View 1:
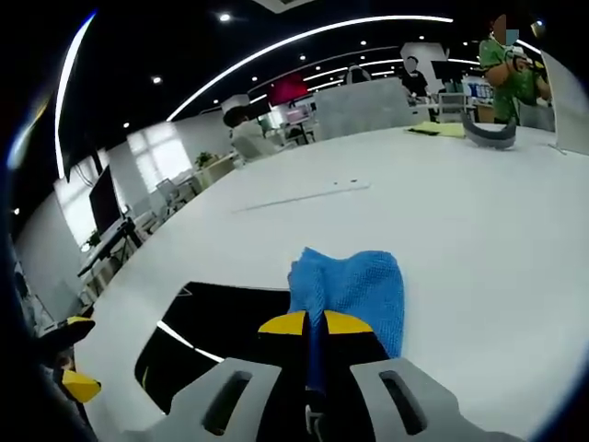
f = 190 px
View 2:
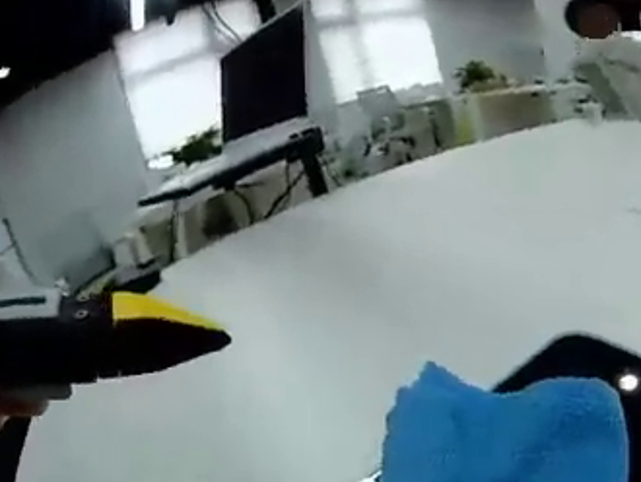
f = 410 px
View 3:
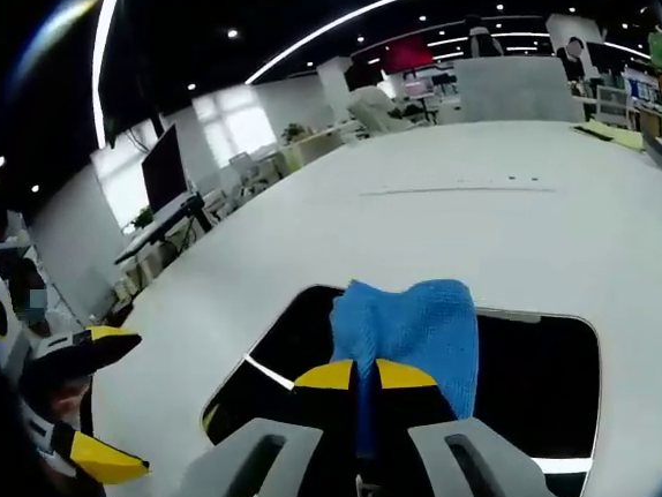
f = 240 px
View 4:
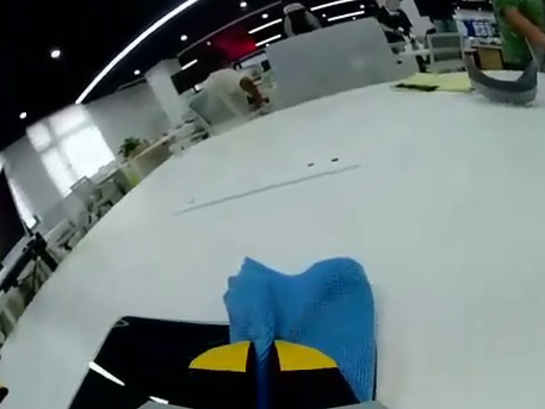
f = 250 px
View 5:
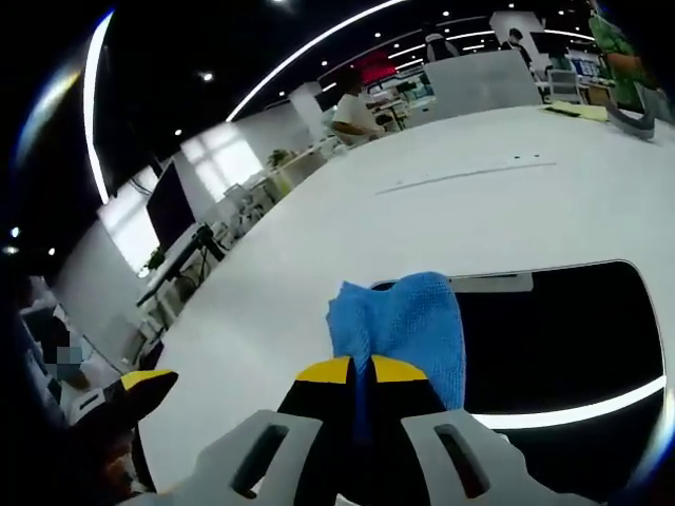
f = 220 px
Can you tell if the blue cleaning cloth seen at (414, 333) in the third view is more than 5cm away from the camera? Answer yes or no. yes
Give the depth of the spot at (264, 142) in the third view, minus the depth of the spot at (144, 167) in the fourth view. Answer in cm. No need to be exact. 132cm
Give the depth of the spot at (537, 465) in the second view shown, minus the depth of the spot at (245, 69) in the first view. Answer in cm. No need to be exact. -335cm
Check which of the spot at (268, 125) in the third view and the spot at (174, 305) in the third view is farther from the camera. the spot at (268, 125) in the third view
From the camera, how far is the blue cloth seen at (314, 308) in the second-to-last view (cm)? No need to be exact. 12cm
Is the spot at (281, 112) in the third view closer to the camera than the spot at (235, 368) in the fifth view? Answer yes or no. no
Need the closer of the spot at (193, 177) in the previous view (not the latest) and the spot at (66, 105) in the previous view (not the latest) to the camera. the spot at (193, 177) in the previous view (not the latest)
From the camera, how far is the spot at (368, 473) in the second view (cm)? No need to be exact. 15cm
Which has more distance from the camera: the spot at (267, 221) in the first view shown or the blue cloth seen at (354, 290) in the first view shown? the spot at (267, 221) in the first view shown
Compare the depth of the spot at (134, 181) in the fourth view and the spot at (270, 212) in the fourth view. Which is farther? the spot at (134, 181) in the fourth view
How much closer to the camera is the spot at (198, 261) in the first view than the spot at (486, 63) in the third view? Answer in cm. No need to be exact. 27cm
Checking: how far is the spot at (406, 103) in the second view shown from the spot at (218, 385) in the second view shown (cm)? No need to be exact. 404cm
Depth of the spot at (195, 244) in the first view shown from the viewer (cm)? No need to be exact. 33cm
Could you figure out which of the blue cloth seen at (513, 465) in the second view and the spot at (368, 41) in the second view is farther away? the spot at (368, 41) in the second view
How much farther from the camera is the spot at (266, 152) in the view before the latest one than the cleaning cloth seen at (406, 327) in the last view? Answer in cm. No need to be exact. 35cm
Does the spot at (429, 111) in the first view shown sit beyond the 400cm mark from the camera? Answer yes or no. no
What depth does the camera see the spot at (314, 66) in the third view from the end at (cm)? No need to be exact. 471cm
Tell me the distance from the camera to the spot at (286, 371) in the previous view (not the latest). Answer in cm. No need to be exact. 8cm
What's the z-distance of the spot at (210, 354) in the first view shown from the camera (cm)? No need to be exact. 12cm
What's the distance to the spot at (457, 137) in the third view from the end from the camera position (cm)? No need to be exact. 51cm
